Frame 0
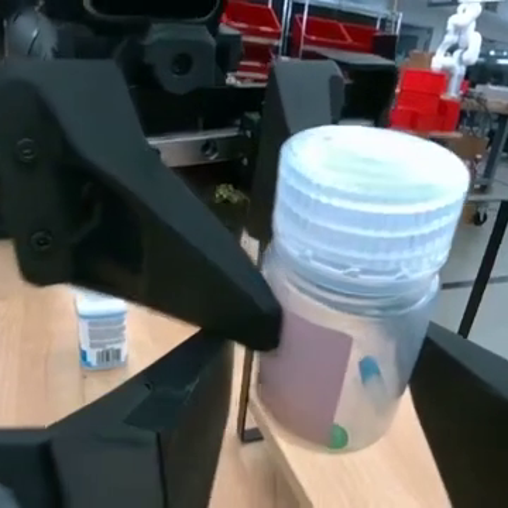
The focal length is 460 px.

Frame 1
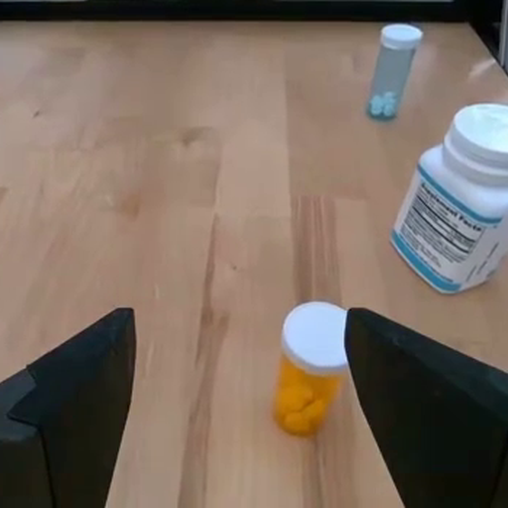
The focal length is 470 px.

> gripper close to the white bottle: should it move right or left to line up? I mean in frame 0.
left
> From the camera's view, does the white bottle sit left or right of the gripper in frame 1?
right
